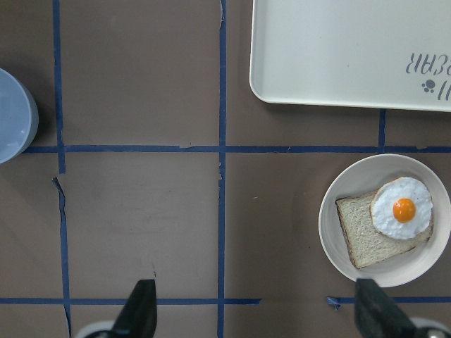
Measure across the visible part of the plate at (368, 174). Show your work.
Actual size ≈ 19.8 cm
Edge pixels: (384, 154), (384, 286)
Apparent size = 286 − 154 = 132 px
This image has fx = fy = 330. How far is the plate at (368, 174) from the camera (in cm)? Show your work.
Depth = focal length × actual size ÷ apparent size = 330 × 19.8 ÷ 132 = 49.5 cm
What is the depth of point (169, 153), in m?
0.489
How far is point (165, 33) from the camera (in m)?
0.474
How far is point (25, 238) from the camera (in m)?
0.497
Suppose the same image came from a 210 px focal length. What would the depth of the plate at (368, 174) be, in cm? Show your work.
Depth = focal length × actual size ÷ apparent size = 210 × 19.8 ÷ 132 = 31.5 cm
